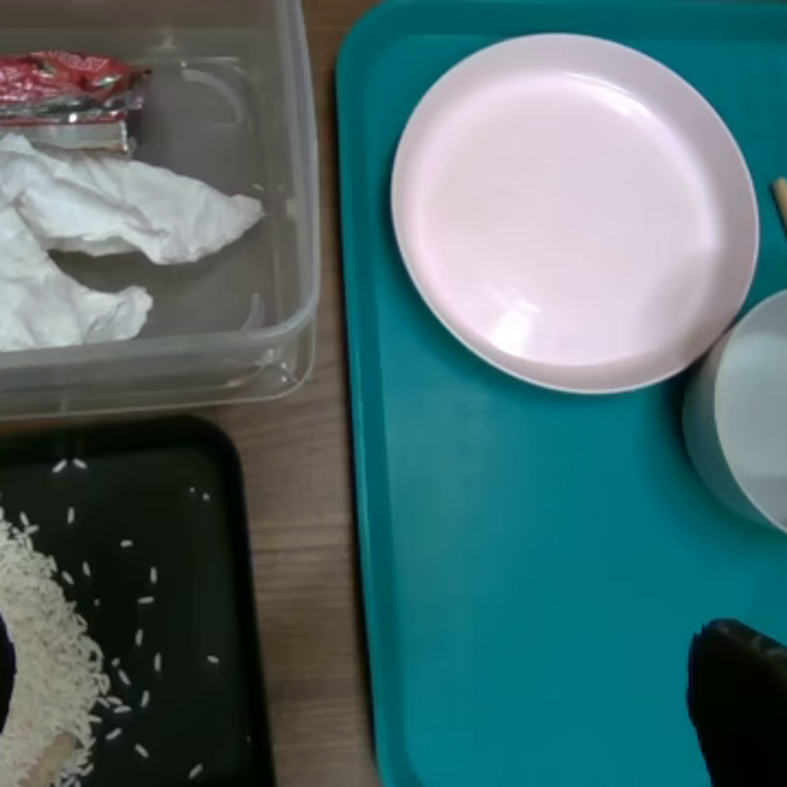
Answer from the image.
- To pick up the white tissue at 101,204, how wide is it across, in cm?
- 4.1 centimeters
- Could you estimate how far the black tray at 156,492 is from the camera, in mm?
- 324 millimeters
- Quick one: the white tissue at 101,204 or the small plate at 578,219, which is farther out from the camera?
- the small plate
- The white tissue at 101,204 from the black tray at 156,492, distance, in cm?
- 12.8 centimeters
